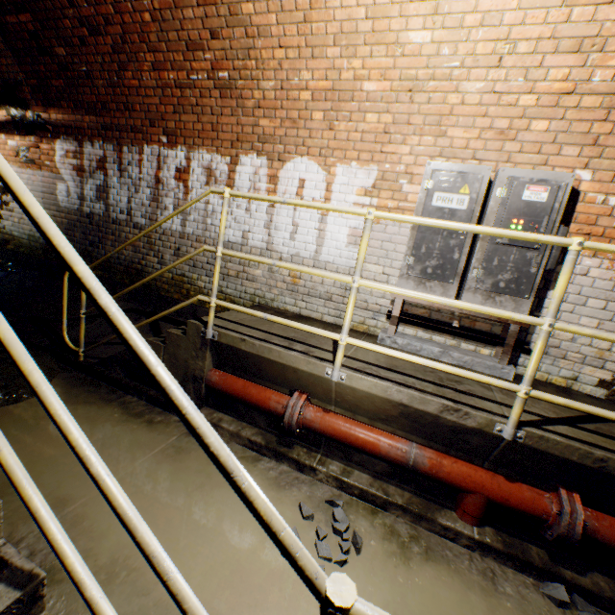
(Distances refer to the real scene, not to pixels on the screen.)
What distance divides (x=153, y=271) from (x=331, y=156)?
3.26 metres

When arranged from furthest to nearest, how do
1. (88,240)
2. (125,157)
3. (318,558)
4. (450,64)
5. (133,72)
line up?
1. (88,240)
2. (125,157)
3. (133,72)
4. (450,64)
5. (318,558)

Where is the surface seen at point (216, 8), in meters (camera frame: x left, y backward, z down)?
(0.97, -3.29, -3.20)

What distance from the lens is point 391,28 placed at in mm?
2848

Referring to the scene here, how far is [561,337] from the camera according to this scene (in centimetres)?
308

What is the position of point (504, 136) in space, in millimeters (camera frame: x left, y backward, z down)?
(-1875, -2934, -1627)

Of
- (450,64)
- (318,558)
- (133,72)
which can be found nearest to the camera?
(318,558)

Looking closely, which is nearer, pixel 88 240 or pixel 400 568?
pixel 400 568

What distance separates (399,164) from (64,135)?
5509 mm

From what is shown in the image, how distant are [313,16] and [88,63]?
3.49 meters

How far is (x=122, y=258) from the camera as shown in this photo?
5.11 meters

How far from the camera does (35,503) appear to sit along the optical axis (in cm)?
104

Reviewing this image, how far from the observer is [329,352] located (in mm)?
2828

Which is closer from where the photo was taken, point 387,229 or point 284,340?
point 284,340

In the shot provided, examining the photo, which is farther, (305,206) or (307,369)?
(307,369)

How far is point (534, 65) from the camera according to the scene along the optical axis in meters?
2.63

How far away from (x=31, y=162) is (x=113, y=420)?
5492 millimetres

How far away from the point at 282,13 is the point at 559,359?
4.47 m

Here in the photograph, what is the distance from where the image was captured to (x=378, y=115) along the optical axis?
328 centimetres

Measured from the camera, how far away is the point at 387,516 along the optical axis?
7.80ft

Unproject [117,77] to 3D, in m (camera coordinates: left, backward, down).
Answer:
(2.65, -4.30, -3.22)

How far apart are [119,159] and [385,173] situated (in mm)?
4127

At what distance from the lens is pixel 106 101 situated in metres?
4.57
